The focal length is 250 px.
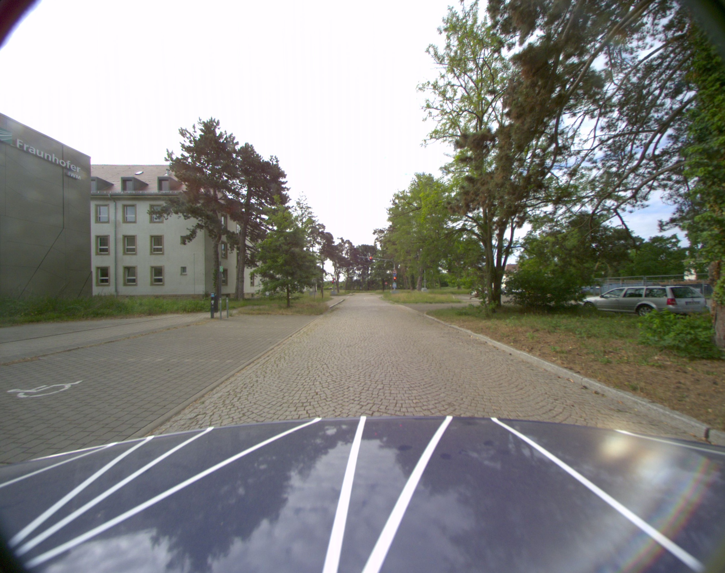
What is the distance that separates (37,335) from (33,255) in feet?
28.7

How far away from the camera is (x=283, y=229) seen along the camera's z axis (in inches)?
710

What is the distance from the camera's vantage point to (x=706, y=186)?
370cm

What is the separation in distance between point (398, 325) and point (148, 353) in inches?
338

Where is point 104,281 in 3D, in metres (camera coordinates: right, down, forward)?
(-32.33, -0.92, 31.75)

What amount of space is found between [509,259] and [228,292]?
32.3m

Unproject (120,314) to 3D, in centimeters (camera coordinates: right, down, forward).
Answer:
(-1304, 135, 1363)

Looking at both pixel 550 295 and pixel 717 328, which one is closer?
pixel 717 328

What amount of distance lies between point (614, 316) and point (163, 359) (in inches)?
659

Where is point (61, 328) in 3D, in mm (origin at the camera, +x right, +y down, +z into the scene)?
(-12002, 1554, 10096)

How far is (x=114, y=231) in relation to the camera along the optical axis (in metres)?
28.2

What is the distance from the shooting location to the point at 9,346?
7.26 meters

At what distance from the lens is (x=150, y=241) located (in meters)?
28.2

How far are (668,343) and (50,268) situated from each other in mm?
24971

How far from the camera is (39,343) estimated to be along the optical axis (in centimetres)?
770

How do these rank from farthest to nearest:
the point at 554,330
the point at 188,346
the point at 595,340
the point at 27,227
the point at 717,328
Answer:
1. the point at 27,227
2. the point at 188,346
3. the point at 554,330
4. the point at 595,340
5. the point at 717,328

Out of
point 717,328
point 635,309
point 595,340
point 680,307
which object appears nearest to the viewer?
point 717,328

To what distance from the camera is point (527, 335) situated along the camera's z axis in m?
7.34

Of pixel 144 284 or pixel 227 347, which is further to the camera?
pixel 144 284

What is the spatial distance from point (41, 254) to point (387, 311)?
1994cm

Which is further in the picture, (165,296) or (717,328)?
(165,296)

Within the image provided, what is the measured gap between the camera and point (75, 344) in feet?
25.2

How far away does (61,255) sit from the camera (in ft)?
48.7
